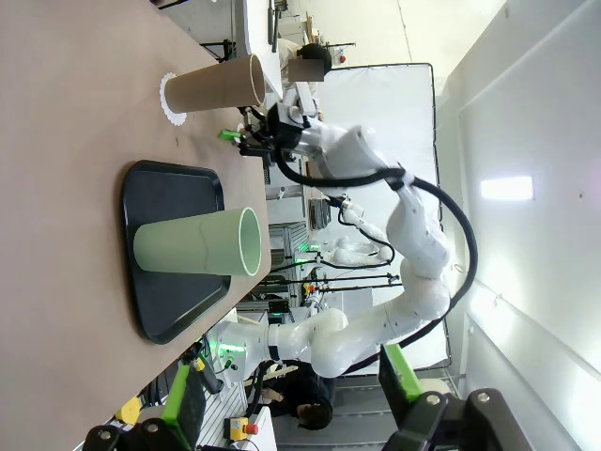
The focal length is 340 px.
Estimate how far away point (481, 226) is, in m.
3.343
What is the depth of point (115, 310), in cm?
37.7
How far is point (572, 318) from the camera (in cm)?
179.3
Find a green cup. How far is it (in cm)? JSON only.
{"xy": [196, 254], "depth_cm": 39.6}
